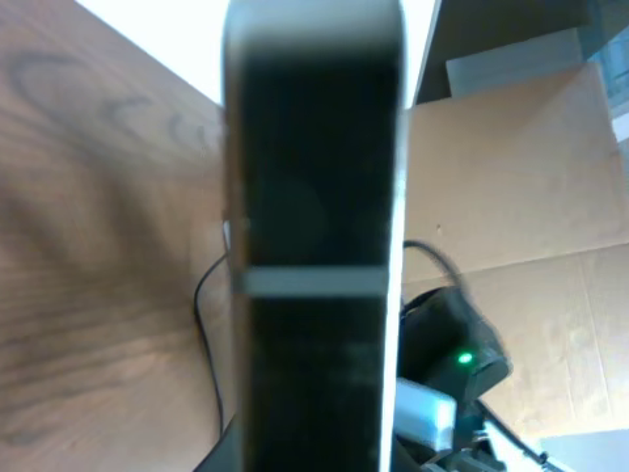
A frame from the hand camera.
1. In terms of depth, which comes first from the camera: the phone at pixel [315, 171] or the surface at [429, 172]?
The phone at pixel [315, 171], I think.
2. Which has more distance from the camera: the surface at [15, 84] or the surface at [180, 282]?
I'd go with the surface at [180, 282].
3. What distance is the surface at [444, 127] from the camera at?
Roughly 100.3 cm.
